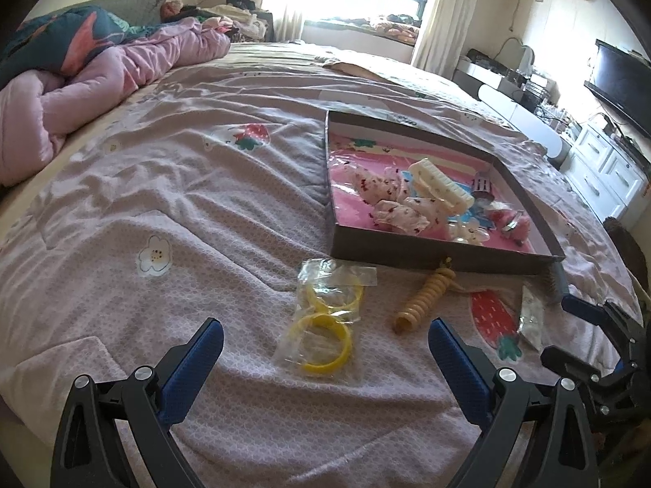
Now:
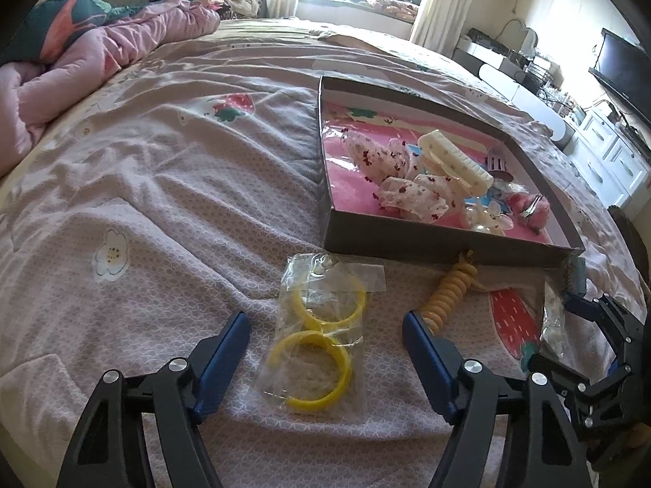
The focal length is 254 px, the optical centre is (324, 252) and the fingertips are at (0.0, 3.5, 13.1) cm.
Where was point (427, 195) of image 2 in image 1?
[411, 214]
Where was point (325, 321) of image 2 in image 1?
[332, 305]
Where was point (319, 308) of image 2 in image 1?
[327, 296]
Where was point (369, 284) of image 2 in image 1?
[365, 280]
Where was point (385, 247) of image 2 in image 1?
[379, 255]
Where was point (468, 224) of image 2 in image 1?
[450, 237]
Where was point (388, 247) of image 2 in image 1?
[381, 255]
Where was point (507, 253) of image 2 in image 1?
[487, 260]
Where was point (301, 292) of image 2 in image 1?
[314, 285]
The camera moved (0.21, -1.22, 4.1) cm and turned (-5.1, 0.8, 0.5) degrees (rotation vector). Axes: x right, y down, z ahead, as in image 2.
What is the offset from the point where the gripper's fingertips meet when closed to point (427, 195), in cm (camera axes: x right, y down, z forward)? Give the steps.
Match in image 1: (411, 214)
Lens distortion: too large to triangulate
Estimated depth ≈ 14.3 cm
Right of the camera ≈ 6.3 cm
Down from the camera ≈ -3.5 cm
Offset = (right, down, depth) - fingertips = (6.3, -3.5, 14.3) - (0.0, 3.5, 13.1) = (6.3, -7.0, 1.2) cm
Would closing now pinch that exact spot? no
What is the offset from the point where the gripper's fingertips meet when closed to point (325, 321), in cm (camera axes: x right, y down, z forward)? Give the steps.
Match in image 1: (332, 305)
Lens distortion: small
Without the rotation = (332, 305) rotated by (5.1, -0.8, -0.5) degrees = (329, 282)
Disparity in y = 282 - 321 = -39 px
Pixels from centre = 282 - 252 = 30 px
Depth = (focal length · move down - pixels from centre · move ahead) / disparity = (254 · (-1.22) - 30 · 4.1) / (-39) = (-309.88 - 123) / (-39) = -432.88 / (-39) = 11.1 cm
Right of the camera = (x - centre x) · depth / focal length = (325 - 324) · 11.1 / 254 = 0.0 cm
Down from the camera = (y - centre y) · depth / focal length = (321 - 252) · 11.1 / 254 = 3.0 cm
Offset = (right, down, depth) - fingertips = (0.0, 3.0, 11.1) - (0.0, 3.5, 13.1) = (0.0, -0.5, -2.0) cm
Would closing now pinch that exact spot? yes
